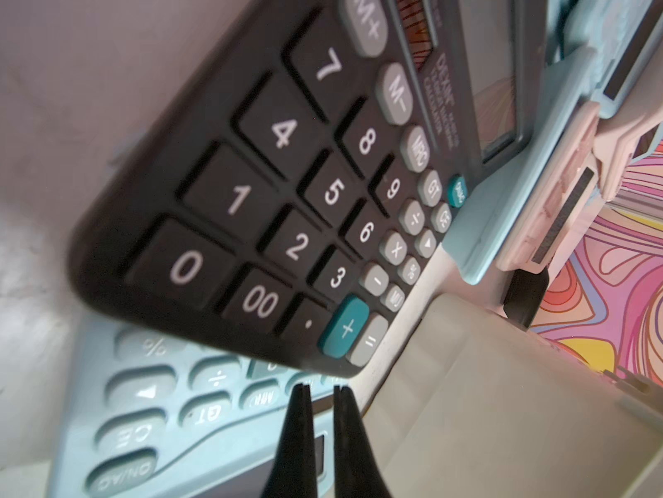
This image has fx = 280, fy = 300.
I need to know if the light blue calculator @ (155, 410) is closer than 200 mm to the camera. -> yes
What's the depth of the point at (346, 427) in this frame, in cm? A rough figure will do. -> 7 cm
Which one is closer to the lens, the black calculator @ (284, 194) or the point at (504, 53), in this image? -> the black calculator @ (284, 194)
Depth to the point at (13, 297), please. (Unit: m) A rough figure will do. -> 0.07 m
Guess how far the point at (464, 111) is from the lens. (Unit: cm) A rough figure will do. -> 10 cm
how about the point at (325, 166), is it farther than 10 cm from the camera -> no
